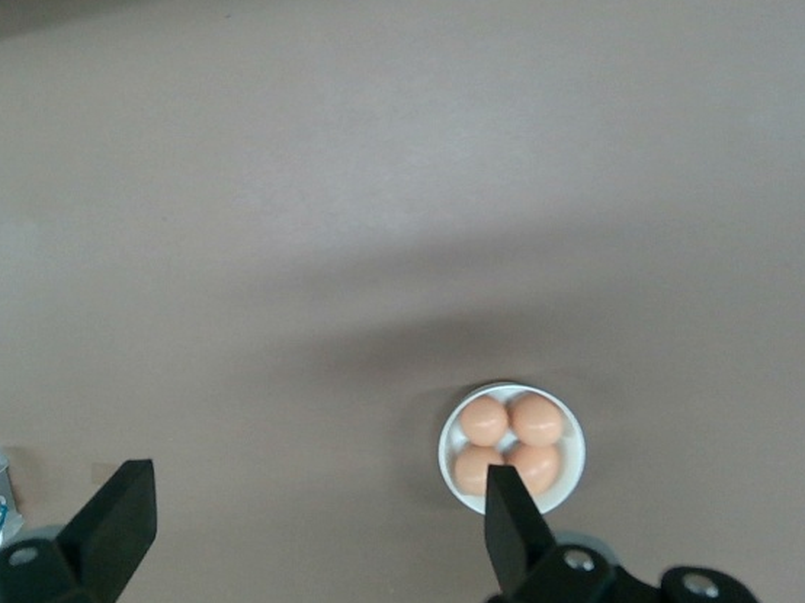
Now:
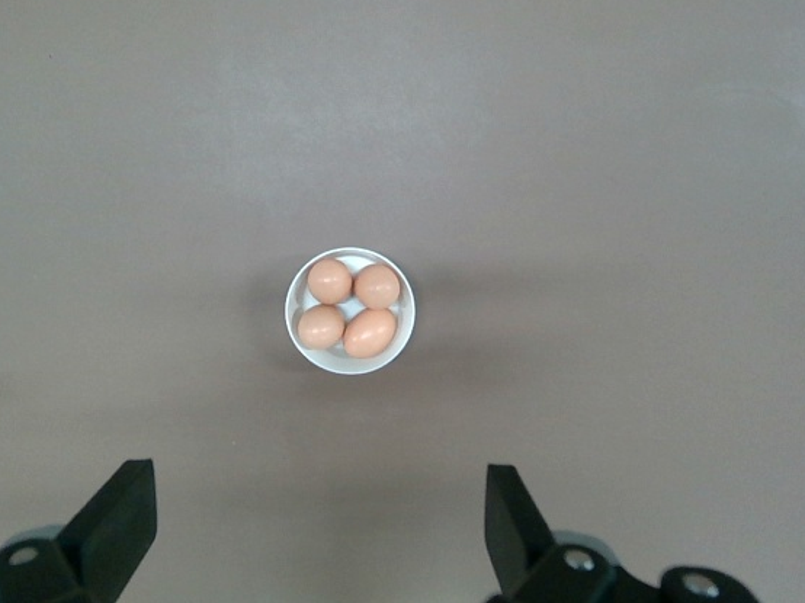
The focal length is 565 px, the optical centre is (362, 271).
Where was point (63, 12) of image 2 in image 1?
[173, 173]
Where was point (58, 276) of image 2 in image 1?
[196, 436]
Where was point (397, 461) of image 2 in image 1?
hidden
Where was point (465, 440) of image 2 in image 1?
[649, 569]
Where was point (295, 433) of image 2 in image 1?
[459, 576]
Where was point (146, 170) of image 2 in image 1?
[272, 320]
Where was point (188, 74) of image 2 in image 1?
[305, 217]
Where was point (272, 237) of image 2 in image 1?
[412, 374]
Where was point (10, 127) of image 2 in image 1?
[134, 293]
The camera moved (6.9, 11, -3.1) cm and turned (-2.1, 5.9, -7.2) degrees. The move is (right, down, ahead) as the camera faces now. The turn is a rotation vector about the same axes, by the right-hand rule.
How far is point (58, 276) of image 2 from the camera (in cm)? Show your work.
In image 1: (196, 436)
Lens distortion: small
With the camera's turn undone = (196, 436) rotated by (2.1, -5.9, 7.2) degrees = (114, 393)
Shift in y = 393 - 276 = 117 px
Pixels from centre = 393 - 271 = 122 px
Depth = (focal length * move down - pixels from centre * move ahead) / shift = (565 * 11 - 122 * (-3.1)) / 117 = (6215 - (-378.2)) / 117 = 6593.2 / 117 = 56.4 cm
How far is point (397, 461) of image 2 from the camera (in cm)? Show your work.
In image 1: hidden, so can't triangulate
Estimated depth: about 58.7 cm
